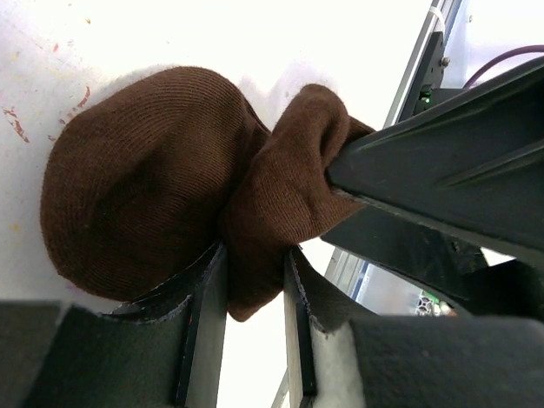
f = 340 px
(1) Camera distance of the surface at x=362, y=304?
Solution: 35.8 centimetres
(2) distance camera the surface at x=10, y=224
Solution: 8.9 centimetres
(3) What is the depth value of the white table seen at x=46, y=48?
Solution: 8.8 centimetres
(4) State how much farther from the camera the surface at x=244, y=139 is than the surface at x=224, y=280.
Solution: 2.3 centimetres
(5) Relative to the camera, is the surface at x=9, y=37 farther off than the dark brown sock seen at x=142, y=214?
Solution: No
(6) The surface at x=88, y=111 — depth?
Solution: 9.7 centimetres
(7) what is distance of the surface at x=186, y=364 to the camera
Solution: 7.0 centimetres
